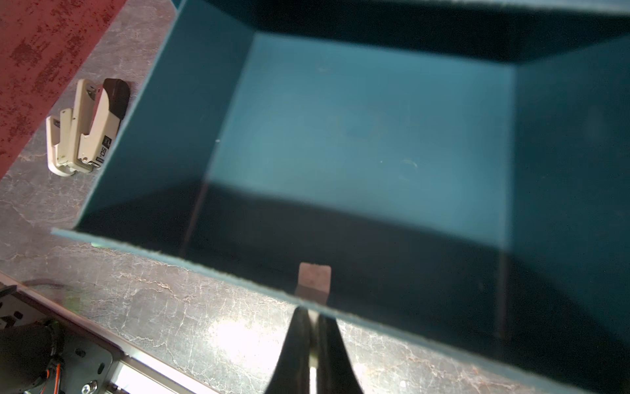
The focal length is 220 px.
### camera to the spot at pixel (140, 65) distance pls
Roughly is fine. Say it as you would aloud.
forty-one centimetres

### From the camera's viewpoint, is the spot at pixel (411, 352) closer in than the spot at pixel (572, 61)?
no

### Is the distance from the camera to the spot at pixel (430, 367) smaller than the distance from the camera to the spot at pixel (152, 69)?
no

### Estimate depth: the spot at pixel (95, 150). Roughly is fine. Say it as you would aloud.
thirty-three centimetres

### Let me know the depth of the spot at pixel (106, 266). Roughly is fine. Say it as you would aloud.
thirty centimetres

